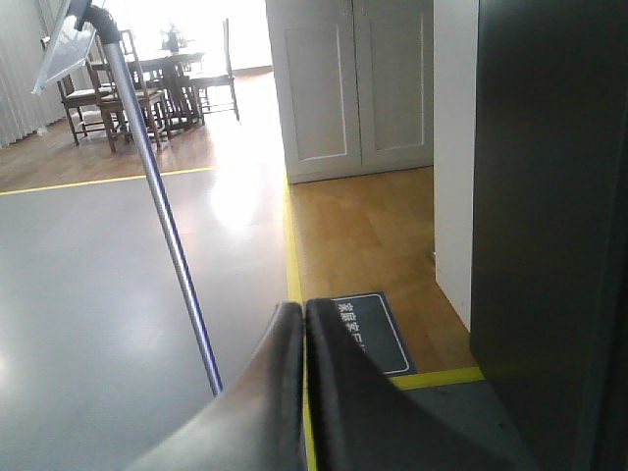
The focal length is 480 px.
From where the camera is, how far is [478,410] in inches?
49.43

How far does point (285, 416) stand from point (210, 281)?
80.77 inches

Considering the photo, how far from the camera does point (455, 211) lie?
4.975 feet

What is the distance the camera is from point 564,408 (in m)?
0.92

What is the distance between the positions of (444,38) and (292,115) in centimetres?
154.9

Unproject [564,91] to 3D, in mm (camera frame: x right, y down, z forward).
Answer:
(423, -201, 787)

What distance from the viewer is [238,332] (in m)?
1.71

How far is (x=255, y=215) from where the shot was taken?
267.0 cm

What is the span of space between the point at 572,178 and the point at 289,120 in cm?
221.7

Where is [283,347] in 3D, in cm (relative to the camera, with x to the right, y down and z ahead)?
(-0.4, 2.5, 9.2)

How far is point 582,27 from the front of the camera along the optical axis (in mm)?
722

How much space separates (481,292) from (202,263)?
4.376ft

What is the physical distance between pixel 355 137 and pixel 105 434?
6.929 ft

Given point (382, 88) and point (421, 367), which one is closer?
point (421, 367)

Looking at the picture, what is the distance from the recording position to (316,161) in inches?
118.37

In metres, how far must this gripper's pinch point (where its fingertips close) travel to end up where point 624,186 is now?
0.72

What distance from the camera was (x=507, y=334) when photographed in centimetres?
114.5

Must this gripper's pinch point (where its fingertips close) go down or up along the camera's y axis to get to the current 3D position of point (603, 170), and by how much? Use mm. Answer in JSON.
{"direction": "up", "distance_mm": 98}

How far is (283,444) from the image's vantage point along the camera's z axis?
62mm

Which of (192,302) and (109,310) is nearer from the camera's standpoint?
(192,302)

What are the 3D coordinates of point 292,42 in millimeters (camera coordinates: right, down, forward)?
(-54, -971, 2711)

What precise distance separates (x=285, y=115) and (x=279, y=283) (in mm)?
1259

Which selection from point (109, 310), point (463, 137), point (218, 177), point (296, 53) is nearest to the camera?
point (463, 137)

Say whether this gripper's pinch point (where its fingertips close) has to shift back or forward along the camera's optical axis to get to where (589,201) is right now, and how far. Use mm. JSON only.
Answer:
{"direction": "forward", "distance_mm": 641}

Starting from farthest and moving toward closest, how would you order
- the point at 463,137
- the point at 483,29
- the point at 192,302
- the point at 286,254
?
1. the point at 286,254
2. the point at 463,137
3. the point at 483,29
4. the point at 192,302

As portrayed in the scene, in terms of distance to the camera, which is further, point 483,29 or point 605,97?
point 483,29

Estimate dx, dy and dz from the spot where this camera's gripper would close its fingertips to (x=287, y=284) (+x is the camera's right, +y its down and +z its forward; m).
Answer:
(-0.059, 0.245, 1.844)
